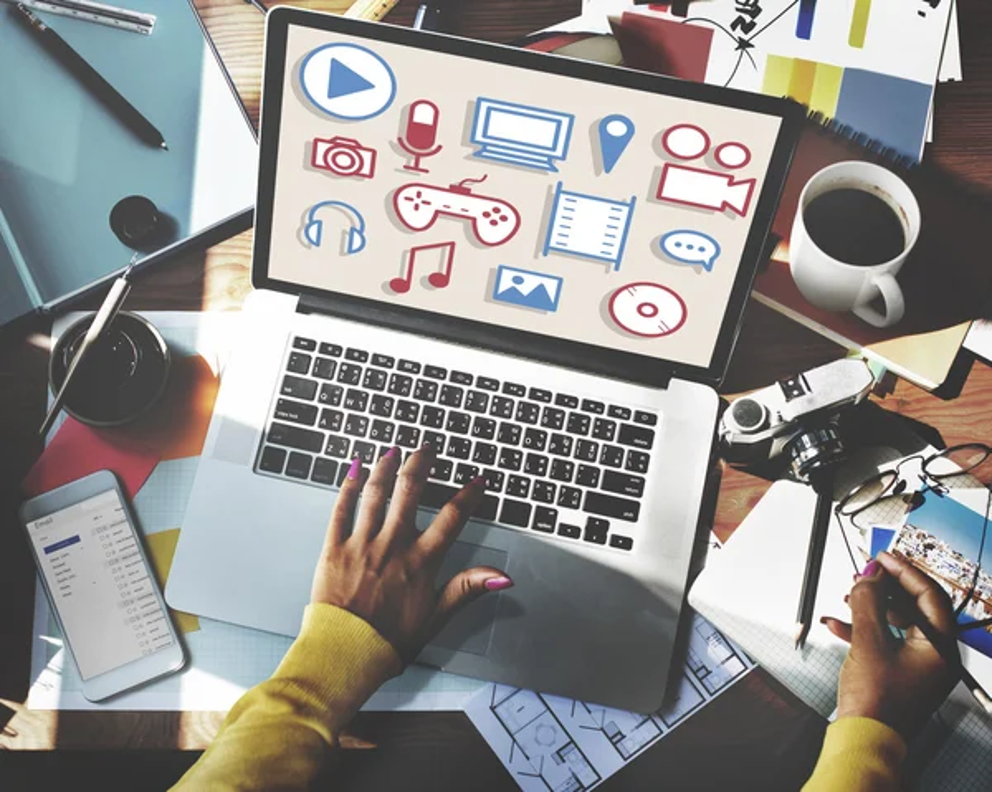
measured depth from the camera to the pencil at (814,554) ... 913 mm.
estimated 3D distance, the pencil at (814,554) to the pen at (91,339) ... 510 mm.
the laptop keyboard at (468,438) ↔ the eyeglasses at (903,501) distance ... 299 mm.
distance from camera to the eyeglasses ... 924 mm.
